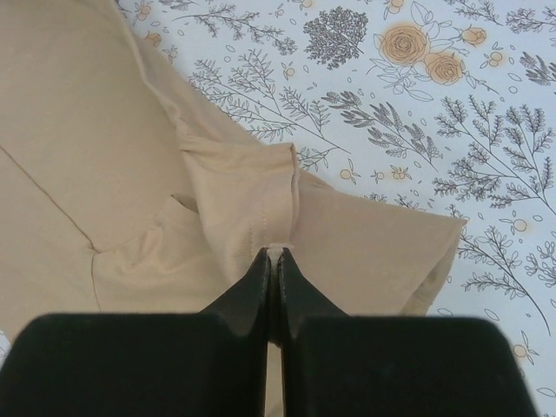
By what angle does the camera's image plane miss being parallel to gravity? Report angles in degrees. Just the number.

76

